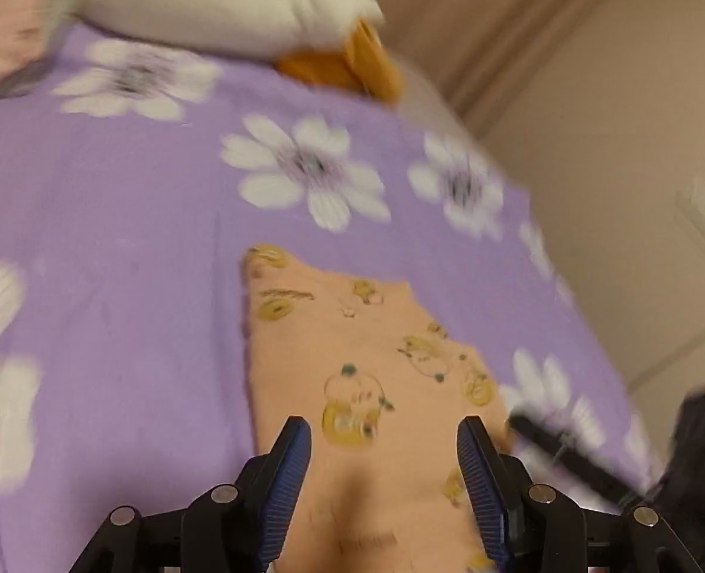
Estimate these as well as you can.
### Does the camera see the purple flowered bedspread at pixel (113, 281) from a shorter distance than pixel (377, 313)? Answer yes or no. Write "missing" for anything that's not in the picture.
Yes.

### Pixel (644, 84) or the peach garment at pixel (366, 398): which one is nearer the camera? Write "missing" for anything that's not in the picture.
The peach garment at pixel (366, 398).

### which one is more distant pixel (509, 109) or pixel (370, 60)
Pixel (509, 109).

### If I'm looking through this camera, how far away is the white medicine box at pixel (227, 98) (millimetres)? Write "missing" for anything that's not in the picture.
missing

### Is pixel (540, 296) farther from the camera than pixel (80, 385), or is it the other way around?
Pixel (540, 296).

